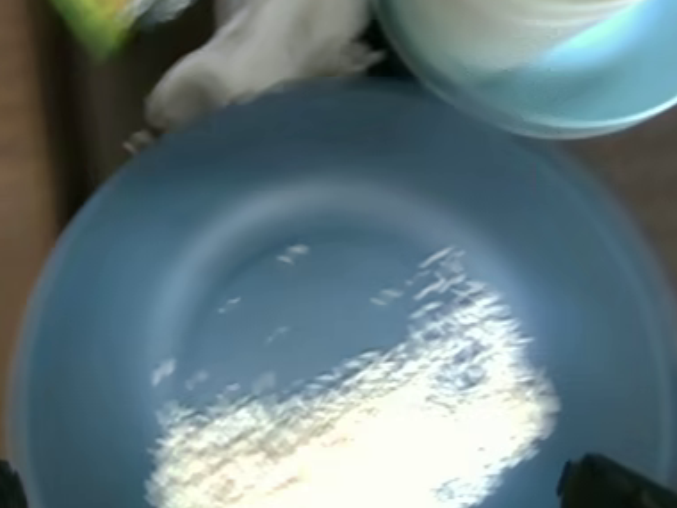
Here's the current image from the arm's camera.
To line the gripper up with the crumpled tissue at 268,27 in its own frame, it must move 6.5 centimetres up.
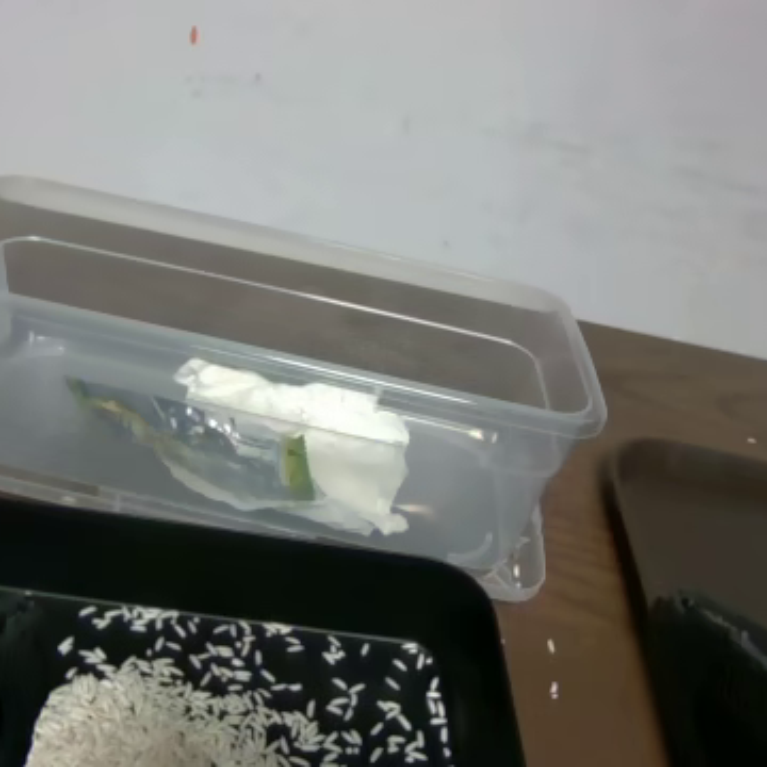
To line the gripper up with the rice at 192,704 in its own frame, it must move 14.1 centimetres down.
